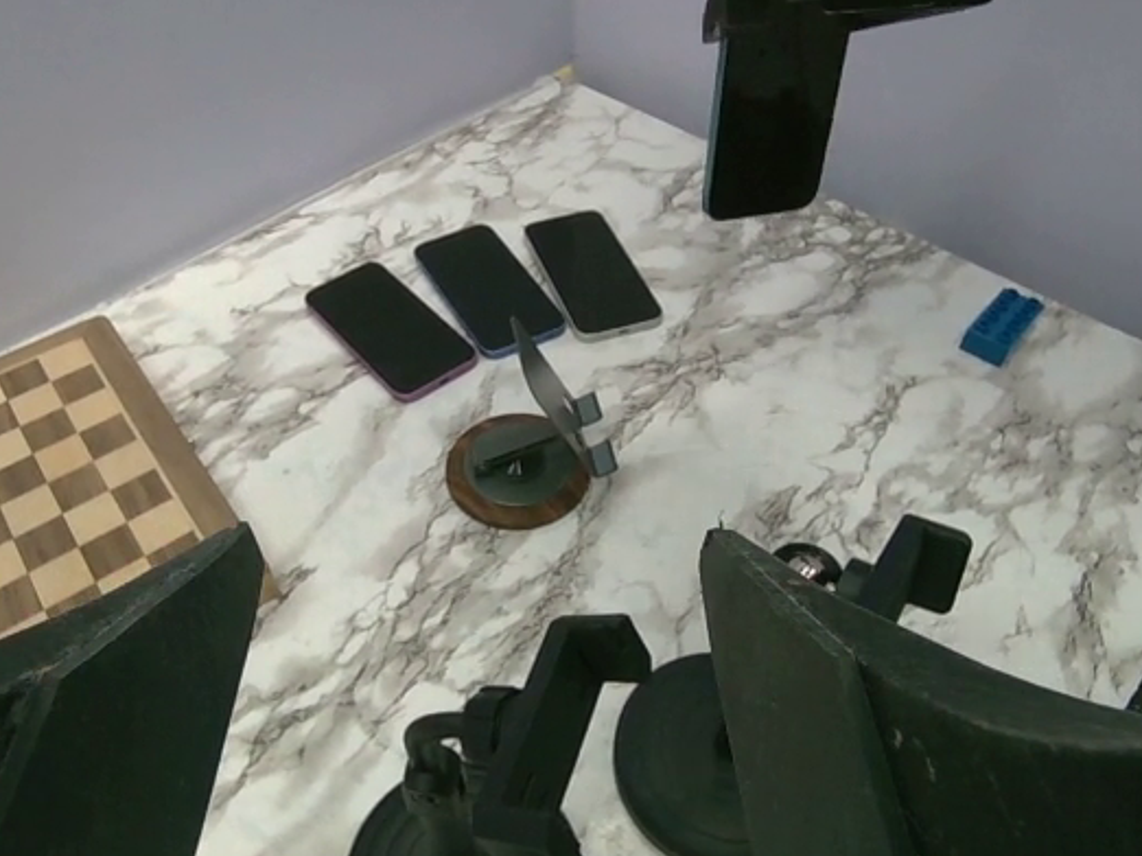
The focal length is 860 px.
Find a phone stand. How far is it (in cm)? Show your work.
Pixel: (521, 471)
Edges: (457, 504), (567, 391)
Apparent size = sqrt((567 - 457)^2 + (504 - 391)^2) = 158 px
Physical size: about 9.9 cm
Distance from the camera = focal length * physical size / apparent size = 860 * 9.9 / 158 = 53.9 cm
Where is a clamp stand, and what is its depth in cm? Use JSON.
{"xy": [672, 756], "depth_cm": 42.5}
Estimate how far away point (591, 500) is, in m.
0.55
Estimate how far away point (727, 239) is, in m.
0.72
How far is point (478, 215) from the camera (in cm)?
75.6
